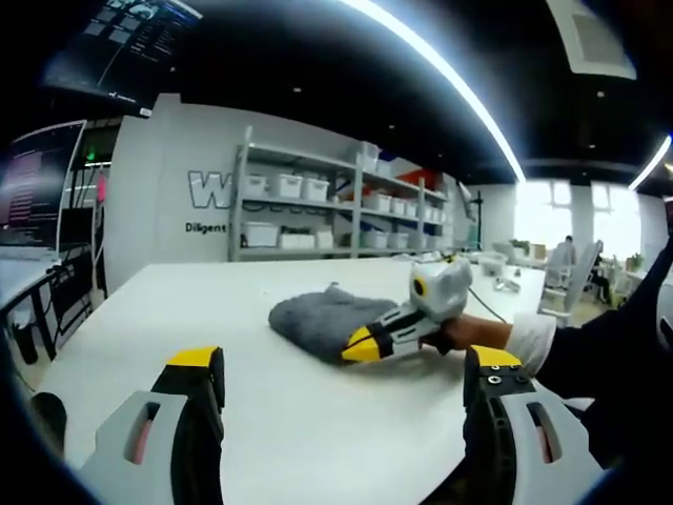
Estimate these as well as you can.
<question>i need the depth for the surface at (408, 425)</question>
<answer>6.7 inches.</answer>
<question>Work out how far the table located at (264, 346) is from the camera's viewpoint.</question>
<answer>12.8 inches.</answer>
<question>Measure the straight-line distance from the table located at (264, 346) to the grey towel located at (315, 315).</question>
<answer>4.0 inches.</answer>
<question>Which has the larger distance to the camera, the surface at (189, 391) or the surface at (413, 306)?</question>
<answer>The surface at (413, 306).</answer>
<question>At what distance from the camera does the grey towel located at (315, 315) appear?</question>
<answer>13.9 inches.</answer>
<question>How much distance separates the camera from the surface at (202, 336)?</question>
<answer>12.4 inches.</answer>
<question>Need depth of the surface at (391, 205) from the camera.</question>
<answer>136.6 inches.</answer>
